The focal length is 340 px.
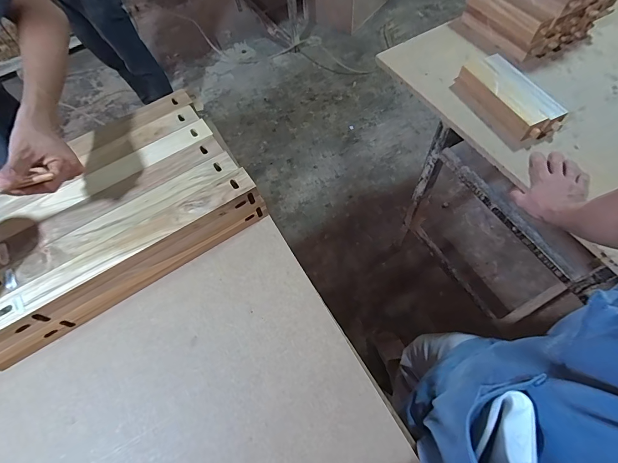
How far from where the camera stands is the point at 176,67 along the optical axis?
226.5 cm

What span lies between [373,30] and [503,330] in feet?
6.79

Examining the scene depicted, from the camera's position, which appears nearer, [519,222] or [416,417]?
[416,417]

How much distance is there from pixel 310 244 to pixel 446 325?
2.132 feet

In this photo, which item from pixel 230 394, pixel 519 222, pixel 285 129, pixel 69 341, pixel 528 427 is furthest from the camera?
pixel 285 129

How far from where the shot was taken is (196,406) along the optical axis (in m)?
0.46

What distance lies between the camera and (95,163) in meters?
0.55

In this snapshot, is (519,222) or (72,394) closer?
(72,394)

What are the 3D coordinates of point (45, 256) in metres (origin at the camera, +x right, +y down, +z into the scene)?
(-0.370, 0.035, 0.476)

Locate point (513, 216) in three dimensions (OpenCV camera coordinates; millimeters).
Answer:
(508, -37, 843)

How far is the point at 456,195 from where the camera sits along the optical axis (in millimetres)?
1639

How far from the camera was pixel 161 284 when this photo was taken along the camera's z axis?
1.763ft

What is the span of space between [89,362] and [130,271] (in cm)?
14.6

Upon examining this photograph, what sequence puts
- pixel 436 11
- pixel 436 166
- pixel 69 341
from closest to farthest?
1. pixel 69 341
2. pixel 436 166
3. pixel 436 11

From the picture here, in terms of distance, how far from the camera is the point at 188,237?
506mm

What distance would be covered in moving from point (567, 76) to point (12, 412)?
1.22m

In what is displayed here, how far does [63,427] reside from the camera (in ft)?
1.49

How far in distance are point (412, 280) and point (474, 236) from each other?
37.4 cm

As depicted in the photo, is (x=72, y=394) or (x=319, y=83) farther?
(x=319, y=83)

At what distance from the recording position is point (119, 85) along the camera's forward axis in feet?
7.22

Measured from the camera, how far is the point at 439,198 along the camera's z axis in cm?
164.2

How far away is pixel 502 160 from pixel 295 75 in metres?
1.73

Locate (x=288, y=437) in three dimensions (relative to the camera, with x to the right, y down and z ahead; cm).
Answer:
(-2.6, 26.2, 43.1)
